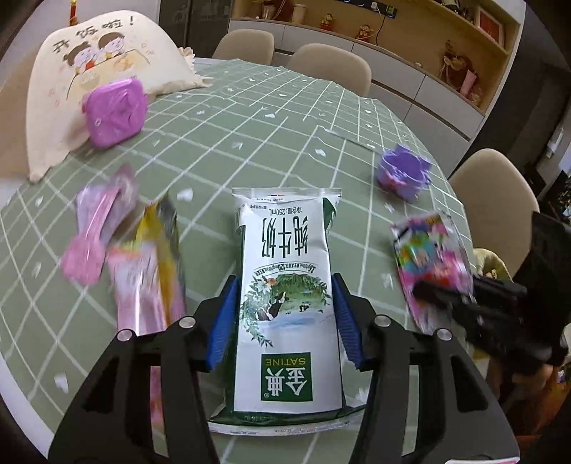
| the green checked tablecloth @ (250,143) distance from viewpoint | 25.2 centimeters |
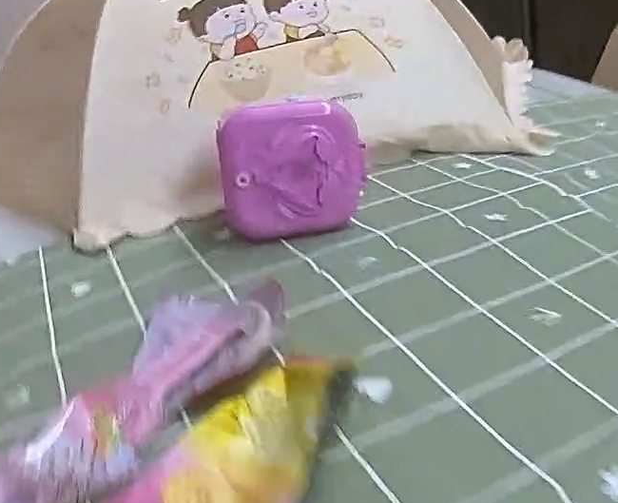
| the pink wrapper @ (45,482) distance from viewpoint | 19.5 centimeters |
